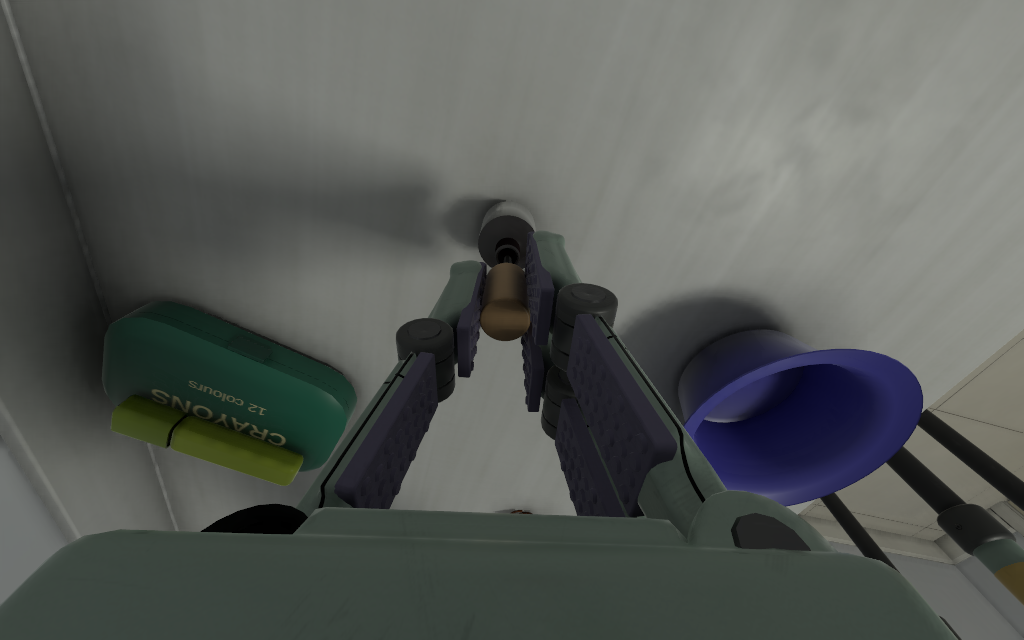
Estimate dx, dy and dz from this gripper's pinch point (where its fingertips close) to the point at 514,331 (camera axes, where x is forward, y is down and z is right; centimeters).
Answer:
(-0.7, 0.9, 0.4)

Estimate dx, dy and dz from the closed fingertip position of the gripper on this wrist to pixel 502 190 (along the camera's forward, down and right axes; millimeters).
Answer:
(68, -65, -2)

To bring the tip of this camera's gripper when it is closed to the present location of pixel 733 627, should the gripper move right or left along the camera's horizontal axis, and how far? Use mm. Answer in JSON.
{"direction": "right", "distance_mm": 22}

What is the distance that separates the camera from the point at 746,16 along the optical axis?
160 mm

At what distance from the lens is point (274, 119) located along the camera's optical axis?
0.182m

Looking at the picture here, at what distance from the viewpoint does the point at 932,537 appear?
1.734 metres

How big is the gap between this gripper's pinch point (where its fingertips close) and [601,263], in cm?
11.0

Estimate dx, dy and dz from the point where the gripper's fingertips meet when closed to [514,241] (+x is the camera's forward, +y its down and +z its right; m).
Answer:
(0.043, -0.032, 0.004)

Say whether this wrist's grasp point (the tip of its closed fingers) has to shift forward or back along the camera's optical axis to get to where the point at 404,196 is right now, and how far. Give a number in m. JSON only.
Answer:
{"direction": "forward", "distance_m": 0.070}

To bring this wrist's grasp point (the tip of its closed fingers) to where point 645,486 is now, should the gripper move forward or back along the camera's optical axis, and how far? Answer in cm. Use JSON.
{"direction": "back", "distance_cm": 7.5}

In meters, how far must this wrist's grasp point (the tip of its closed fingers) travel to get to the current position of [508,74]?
0.118

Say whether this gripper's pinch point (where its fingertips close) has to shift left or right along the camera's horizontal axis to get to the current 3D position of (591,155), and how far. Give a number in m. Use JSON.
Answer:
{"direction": "right", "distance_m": 0.044}

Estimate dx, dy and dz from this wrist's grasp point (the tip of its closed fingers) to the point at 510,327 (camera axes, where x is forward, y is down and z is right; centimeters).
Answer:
(-0.8, 0.8, 0.2)

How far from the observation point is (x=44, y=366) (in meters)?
0.211

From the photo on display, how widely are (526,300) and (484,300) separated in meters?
0.014

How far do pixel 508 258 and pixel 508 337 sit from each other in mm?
52

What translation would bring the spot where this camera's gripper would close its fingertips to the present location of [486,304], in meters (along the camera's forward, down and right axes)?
(-0.012, 0.000, -0.005)

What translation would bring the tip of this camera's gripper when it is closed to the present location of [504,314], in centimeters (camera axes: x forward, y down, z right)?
(-1.1, 0.4, 0.0)

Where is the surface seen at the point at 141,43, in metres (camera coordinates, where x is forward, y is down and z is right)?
(0.166, -0.126, -0.169)

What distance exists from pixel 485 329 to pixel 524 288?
2.1 centimetres
